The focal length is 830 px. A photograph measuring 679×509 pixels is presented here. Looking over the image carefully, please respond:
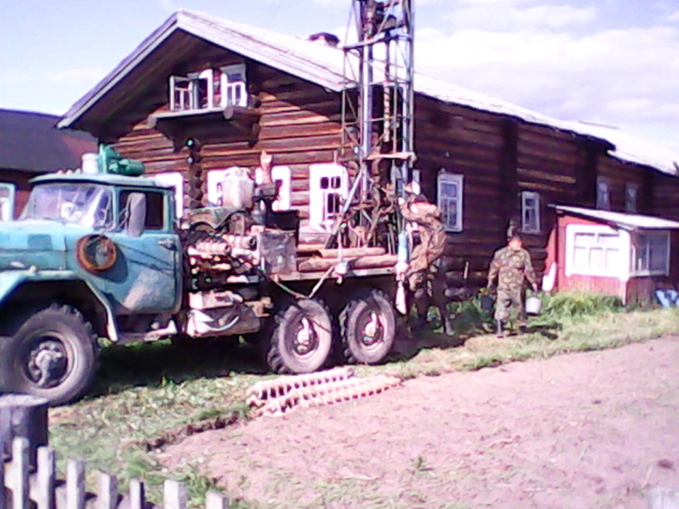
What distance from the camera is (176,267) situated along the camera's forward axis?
8.65 m

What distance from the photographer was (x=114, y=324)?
802 centimetres

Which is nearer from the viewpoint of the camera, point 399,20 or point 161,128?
point 399,20

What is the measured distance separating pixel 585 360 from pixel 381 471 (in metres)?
6.23

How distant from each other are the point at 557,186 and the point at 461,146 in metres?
4.73

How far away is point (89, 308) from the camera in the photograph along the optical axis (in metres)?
8.13

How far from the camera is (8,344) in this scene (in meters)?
7.31

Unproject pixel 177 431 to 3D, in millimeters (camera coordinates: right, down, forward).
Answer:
(-1322, 1449, 6770)

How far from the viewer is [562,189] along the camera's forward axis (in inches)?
854

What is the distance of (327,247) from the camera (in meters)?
12.4

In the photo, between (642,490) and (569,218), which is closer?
(642,490)

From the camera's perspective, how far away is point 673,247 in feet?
71.9

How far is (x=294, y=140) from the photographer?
16719mm

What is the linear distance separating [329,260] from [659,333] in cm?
696

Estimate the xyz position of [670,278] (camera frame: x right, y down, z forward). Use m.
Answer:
(8.59, 0.62, 21.50)

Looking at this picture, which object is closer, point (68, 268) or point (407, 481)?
point (407, 481)

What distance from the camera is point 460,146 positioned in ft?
58.5

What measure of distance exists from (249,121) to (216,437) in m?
11.4

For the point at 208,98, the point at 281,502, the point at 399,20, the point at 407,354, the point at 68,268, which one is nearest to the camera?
the point at 281,502

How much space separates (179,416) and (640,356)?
708 cm

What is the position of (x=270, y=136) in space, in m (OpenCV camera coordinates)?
(-1.43, -2.44, 17.14)

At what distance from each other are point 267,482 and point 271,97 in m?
12.6

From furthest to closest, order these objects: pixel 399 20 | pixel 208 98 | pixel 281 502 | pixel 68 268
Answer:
1. pixel 208 98
2. pixel 399 20
3. pixel 68 268
4. pixel 281 502
